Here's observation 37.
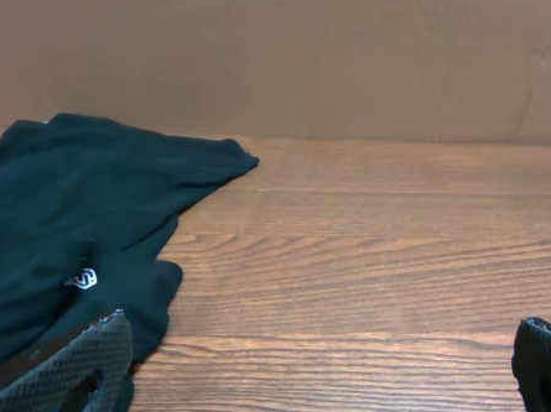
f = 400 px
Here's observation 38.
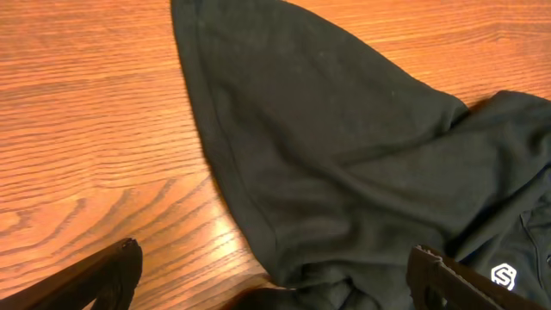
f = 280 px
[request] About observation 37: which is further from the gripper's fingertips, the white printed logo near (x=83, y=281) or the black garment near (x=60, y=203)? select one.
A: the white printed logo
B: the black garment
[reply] B: the black garment
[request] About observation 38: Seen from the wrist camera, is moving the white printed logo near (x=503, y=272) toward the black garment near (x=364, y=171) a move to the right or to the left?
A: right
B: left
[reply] B: left
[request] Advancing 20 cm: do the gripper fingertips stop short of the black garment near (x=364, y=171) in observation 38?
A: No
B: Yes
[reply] A: No
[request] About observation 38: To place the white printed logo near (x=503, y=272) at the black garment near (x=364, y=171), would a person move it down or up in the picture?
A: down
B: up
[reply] B: up
